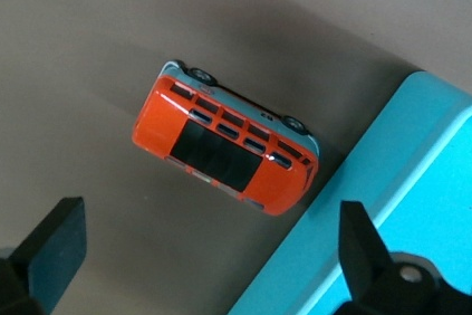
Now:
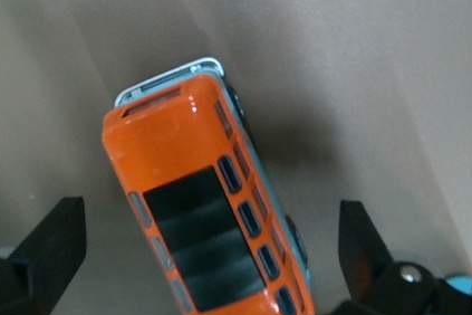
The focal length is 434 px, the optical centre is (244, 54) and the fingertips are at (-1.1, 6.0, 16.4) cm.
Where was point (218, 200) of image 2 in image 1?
[201, 132]
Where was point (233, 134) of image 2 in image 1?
[194, 95]
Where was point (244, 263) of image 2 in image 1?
[238, 152]
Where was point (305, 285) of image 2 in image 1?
[296, 143]
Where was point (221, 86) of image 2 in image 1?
[176, 75]
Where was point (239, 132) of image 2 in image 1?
[201, 91]
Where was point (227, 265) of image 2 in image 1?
[232, 159]
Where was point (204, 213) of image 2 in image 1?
[201, 143]
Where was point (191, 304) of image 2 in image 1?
[234, 191]
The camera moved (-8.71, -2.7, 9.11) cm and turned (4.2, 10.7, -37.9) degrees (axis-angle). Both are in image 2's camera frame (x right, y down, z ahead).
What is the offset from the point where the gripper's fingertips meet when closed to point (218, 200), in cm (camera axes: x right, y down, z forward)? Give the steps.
In image 1: (201, 132)
Lens distortion: small
Corrected for the turn = (201, 132) rotated by (-4.2, -10.7, 37.9) degrees = (69, 95)
Parallax in x = 69 − 218 = -149 px
Pixels from centre = 69 − 244 = -175 px
Depth = (focal length × move right − pixels from centre × move ahead) / parallax = (434 × (-8.71) − (-175) × 9.11) / (-149) = (-3780.14 − (-1594.25)) / (-149) = -2185.89 / (-149) = 14.7 cm
Right of the camera = (x − centre x) × depth / focal length = (218 − 244) × 14.7 / 434 = -0.9 cm
Down from the camera = (y − centre y) × depth / focal length = (200 − 54) × 14.7 / 434 = 4.9 cm
From the fingertips = (right, down, depth) − fingertips = (-0.9, 4.9, 14.7) − (-1.1, 6.0, 16.4) = (0.2, -1.1, -1.7) cm
Between the fingers? maybe
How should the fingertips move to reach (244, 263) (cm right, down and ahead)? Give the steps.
In image 1: (238, 152)
Lens distortion: small
Corrected for the turn = (238, 152) rotated by (-4.2, -10.7, 37.9) degrees = (88, 135)
Parallax in x = 88 − 244 = -156 px
Pixels from centre = 88 − 244 = -156 px
Depth = (focal length × move right − pixels from centre × move ahead) / parallax = (434 × (-8.71) − (-156) × 9.11) / (-156) = (-3780.14 − (-1421.16)) / (-156) = -2358.98 / (-156) = 15.1 cm
Right of the camera = (x − centre x) × depth / focal length = (244 − 244) × 15.1 / 434 = 0.0 cm
Down from the camera = (y − centre y) × depth / focal length = (263 − 54) × 15.1 / 434 = 7.3 cm
From the fingertips = (right, down, depth) − fingertips = (0.0, 7.3, 15.1) − (-1.1, 6.0, 16.4) = (1.1, 1.3, -1.3) cm
Between the fingers? maybe
